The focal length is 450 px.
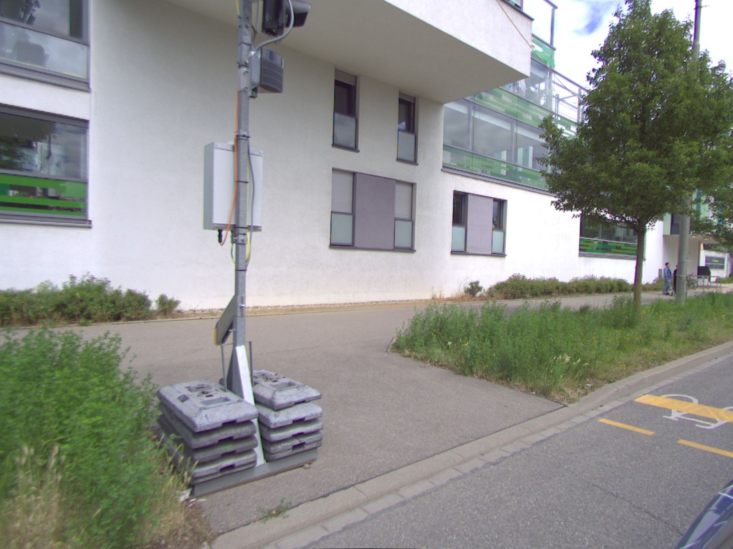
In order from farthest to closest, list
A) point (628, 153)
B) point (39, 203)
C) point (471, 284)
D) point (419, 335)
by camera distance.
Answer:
1. point (471, 284)
2. point (628, 153)
3. point (39, 203)
4. point (419, 335)

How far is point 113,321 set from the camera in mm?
8597

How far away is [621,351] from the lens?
730 cm

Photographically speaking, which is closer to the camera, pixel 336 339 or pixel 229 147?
pixel 229 147

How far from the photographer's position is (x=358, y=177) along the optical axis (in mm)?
13957

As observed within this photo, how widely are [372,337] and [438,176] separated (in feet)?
30.7

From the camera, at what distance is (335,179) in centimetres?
1360

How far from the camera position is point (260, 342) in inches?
294

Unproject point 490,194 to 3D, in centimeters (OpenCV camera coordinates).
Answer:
(501, -309, 1825)

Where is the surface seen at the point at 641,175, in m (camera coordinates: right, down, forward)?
(5.68, -1.98, 9.36)

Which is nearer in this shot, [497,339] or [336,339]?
[497,339]

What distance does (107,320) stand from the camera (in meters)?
8.44

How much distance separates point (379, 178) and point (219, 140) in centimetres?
1152

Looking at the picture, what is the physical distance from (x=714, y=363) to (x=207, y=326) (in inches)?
351

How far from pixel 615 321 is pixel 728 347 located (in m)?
2.21

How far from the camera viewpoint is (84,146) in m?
9.52

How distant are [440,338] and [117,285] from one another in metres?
6.93

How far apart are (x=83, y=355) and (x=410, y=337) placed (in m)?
4.68

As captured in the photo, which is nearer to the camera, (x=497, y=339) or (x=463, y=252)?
(x=497, y=339)

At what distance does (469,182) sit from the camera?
1732cm

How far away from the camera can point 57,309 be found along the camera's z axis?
317 inches

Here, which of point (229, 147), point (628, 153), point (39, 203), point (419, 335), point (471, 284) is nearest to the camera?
point (229, 147)

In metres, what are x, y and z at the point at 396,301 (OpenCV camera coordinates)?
(0.97, 0.84, 14.93)
